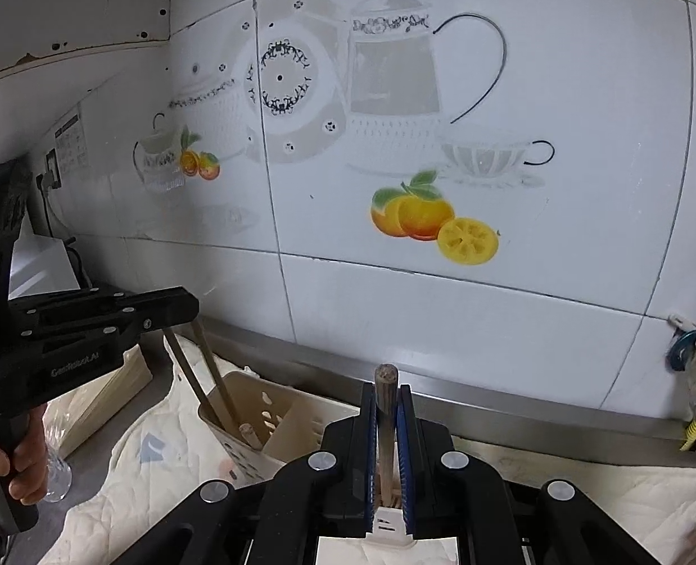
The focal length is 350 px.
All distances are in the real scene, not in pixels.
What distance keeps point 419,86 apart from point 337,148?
8.1 cm

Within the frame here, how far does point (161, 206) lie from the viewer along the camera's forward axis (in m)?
0.390

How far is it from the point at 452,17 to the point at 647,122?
14.6 centimetres

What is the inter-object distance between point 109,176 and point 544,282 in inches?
22.50

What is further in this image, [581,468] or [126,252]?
[126,252]

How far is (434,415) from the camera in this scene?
12.17 inches

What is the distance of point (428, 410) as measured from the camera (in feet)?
1.016

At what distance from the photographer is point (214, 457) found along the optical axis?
36.7 centimetres

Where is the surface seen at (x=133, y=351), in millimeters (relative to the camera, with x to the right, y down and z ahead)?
(-356, 105, 483)

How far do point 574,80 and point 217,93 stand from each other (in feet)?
0.968

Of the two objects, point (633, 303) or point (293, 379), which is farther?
point (293, 379)

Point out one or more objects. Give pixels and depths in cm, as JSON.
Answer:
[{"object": "holder", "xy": [263, 426], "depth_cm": 31.8}, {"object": "tiled wall", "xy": [495, 319], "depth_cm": 26.5}, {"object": "cloth-covered counter", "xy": [635, 493], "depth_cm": 21.5}]

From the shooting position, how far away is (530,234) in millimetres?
221

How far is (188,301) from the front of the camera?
202mm

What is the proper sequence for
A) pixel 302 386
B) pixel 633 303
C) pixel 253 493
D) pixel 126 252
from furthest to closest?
pixel 126 252 → pixel 302 386 → pixel 633 303 → pixel 253 493

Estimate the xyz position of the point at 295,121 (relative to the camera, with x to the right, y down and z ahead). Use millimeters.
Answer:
(-45, -133, 261)

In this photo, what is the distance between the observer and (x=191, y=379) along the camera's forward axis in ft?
0.841

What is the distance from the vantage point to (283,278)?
1.146ft
